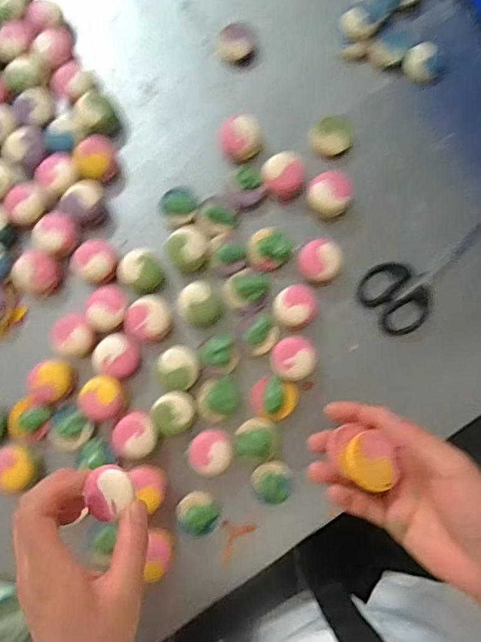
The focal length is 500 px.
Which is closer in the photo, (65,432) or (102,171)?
(65,432)

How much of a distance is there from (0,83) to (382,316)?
423mm

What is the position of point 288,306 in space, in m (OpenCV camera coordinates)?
(0.043, -0.012, 0.438)

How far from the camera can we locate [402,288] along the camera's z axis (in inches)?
17.70

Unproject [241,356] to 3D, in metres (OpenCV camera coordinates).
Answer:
(0.001, 0.032, 0.447)

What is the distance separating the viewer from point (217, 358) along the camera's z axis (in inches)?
17.37

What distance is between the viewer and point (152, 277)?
45.1cm

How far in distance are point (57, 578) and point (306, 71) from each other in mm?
475

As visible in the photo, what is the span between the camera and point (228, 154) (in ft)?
1.55

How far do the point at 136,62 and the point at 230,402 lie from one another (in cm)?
34.8

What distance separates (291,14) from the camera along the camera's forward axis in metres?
0.49

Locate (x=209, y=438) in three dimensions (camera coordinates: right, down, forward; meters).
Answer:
(-0.026, 0.101, 0.425)

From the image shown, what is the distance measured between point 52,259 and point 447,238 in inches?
14.16

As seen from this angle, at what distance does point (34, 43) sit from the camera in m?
0.48

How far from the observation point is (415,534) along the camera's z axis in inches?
13.10

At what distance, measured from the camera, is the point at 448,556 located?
12.25 inches

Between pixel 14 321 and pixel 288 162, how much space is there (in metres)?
0.29

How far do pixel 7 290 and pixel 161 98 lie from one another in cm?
23.7

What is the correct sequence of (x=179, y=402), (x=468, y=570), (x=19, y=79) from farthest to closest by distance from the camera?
(x=19, y=79), (x=179, y=402), (x=468, y=570)

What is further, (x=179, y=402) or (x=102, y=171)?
(x=102, y=171)

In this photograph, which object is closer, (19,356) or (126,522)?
(126,522)

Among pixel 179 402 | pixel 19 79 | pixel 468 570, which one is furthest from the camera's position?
pixel 19 79

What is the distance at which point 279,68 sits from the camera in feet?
1.61
